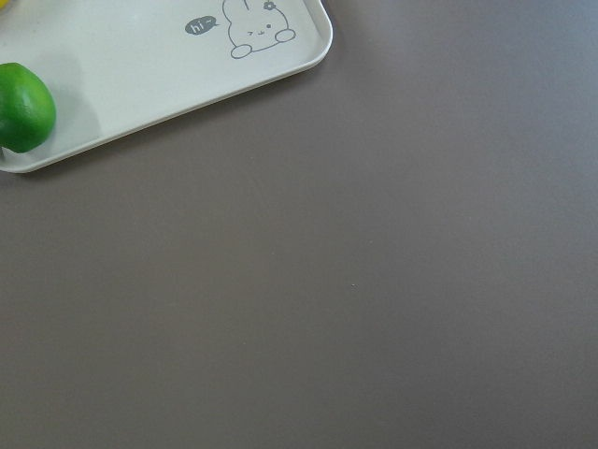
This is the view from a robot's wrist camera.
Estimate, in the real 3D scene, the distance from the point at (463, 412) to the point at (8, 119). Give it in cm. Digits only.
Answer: 39.6
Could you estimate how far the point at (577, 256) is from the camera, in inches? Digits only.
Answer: 13.4
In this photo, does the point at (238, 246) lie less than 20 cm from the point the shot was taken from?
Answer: No
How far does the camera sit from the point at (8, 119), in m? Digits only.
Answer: 0.318
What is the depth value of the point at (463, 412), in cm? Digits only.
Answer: 31.5
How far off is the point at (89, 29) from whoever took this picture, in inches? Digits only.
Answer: 14.7
